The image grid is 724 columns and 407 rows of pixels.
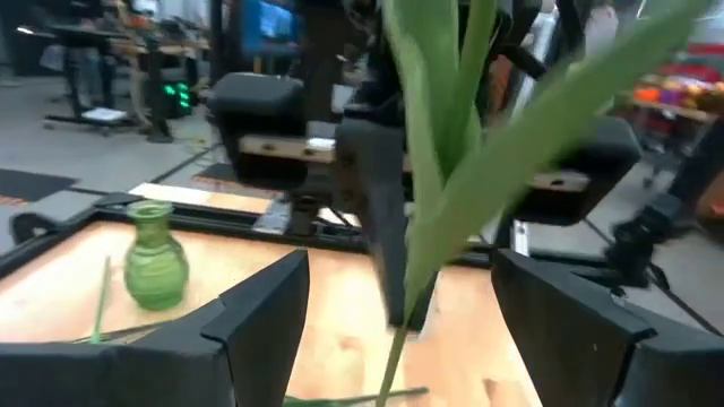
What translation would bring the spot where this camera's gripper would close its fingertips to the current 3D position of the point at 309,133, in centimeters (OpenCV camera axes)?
(-3.7, -5.5, 6.9)

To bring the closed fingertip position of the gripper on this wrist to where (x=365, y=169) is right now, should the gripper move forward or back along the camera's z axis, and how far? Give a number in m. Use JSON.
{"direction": "forward", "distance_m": 0.041}

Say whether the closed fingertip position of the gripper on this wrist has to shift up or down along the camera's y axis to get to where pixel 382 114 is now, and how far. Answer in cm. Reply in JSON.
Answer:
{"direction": "up", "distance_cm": 6.0}

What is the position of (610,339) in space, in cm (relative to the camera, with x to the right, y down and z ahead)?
(4.1, 2.2, 6.1)

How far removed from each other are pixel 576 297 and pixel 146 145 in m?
4.203

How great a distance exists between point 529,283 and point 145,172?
11.383 feet

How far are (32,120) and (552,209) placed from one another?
5.155 meters

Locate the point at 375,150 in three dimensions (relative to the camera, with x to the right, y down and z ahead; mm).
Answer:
(4, -23, 151)

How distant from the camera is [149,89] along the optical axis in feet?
11.796

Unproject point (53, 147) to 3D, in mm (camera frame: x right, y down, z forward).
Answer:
(-2759, -529, 3212)

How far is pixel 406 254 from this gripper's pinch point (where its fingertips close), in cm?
2.6

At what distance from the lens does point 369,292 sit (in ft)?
1.840

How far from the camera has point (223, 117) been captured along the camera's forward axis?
0.160 metres

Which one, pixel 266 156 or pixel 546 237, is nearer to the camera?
pixel 266 156

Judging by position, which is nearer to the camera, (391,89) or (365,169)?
(365,169)

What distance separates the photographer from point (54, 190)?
2522mm

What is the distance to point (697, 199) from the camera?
594 mm

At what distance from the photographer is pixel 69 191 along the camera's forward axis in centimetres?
253.7

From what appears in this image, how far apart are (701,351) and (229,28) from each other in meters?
1.241

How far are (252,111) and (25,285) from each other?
1.725 ft

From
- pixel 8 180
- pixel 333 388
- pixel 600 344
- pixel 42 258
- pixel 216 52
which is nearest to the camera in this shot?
pixel 600 344

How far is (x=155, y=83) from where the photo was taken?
11.800 feet

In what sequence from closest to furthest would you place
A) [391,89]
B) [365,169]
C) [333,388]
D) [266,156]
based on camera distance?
[365,169] < [391,89] < [266,156] < [333,388]

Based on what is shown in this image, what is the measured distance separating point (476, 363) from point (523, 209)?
32.9cm

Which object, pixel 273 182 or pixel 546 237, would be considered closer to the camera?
pixel 273 182

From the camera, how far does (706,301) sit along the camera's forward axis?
7.405 feet

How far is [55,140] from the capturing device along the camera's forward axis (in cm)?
338.8
